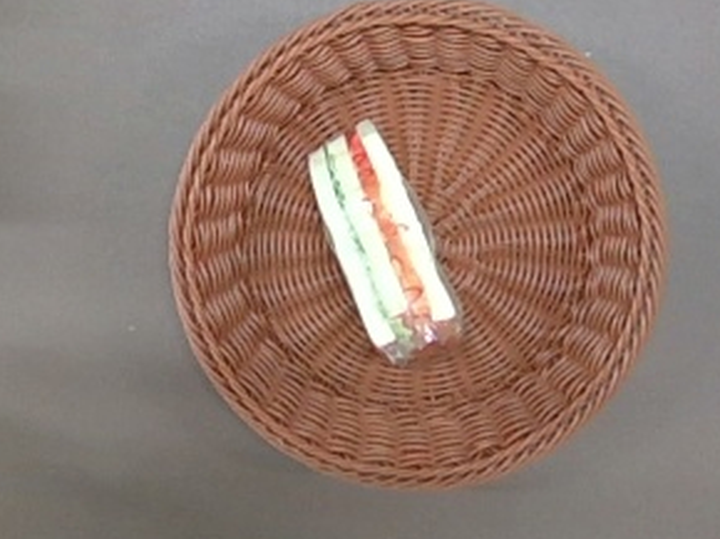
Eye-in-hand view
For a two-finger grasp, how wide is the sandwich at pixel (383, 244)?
2.0 in

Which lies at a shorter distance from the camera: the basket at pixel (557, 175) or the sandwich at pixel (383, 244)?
The sandwich

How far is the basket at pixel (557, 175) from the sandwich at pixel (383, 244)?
5.7 in

